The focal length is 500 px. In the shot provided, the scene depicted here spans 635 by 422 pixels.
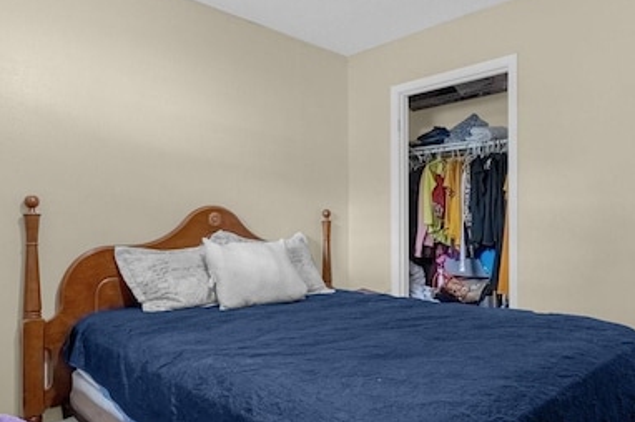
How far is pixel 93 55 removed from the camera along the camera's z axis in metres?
2.64

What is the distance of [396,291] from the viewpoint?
3.72 metres

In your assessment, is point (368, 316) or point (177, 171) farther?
point (177, 171)

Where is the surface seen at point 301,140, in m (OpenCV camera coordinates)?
(-0.12, -0.50, 3.67)

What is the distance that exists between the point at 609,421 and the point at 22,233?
2494 millimetres

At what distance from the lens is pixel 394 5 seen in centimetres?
317

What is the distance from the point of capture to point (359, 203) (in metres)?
3.95

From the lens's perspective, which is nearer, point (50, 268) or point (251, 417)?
point (251, 417)

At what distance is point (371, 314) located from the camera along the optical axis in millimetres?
2320

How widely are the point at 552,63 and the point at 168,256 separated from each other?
7.89ft

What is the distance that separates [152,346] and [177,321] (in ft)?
1.26

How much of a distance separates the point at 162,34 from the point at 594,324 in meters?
2.63

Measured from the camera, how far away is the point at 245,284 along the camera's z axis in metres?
2.56

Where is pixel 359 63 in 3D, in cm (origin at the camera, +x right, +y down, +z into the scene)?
(32, -114, 400)

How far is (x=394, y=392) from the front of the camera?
121 centimetres

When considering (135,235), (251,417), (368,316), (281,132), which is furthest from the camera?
(281,132)

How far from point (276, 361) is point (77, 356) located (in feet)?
4.05

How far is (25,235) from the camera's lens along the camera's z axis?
2.34m

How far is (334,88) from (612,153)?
1974 millimetres

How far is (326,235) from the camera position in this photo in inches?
147

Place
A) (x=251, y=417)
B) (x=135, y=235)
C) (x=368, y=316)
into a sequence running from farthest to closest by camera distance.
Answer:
(x=135, y=235)
(x=368, y=316)
(x=251, y=417)

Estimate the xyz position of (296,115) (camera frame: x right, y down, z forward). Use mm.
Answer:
(-153, -677, 3642)

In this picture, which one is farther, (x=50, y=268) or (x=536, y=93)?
(x=536, y=93)
